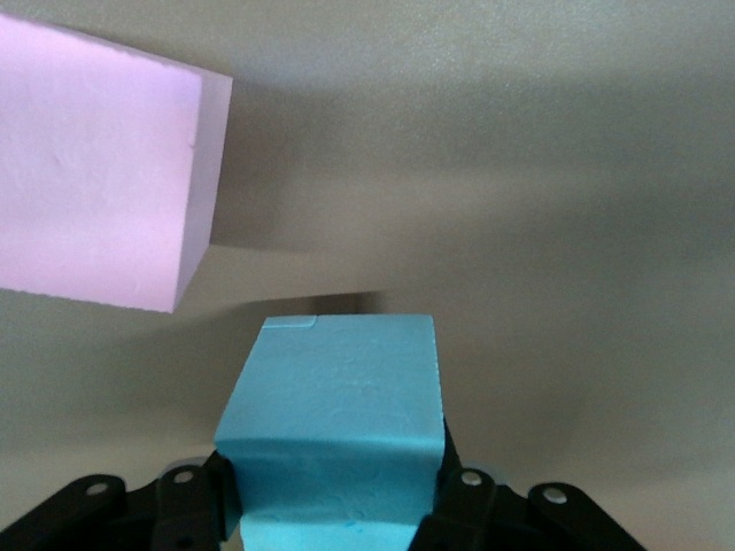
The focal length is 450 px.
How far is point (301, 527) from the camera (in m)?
0.128
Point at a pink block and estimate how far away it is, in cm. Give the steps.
Position in the image: (113, 129)
Endpoints: (78, 298), (117, 45)
Size in pixels = sqrt((117 - 78)^2 + (298 - 45)^2) = 256 px
Real size ≈ 6.1 cm
Distance = focal length * real size / size in pixels = 450 * 6.1 / 256 = 10.7 cm
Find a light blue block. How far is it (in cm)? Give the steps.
Position in the image: (330, 433)
Endpoints: (216, 434), (442, 431)
Size in pixels = sqrt((442 - 216)^2 + (434 - 431)^2) = 226 px
Real size ≈ 5.9 cm
Distance = focal length * real size / size in pixels = 450 * 5.9 / 226 = 11.7 cm
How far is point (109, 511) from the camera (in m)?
0.101
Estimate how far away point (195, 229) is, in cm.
12.8
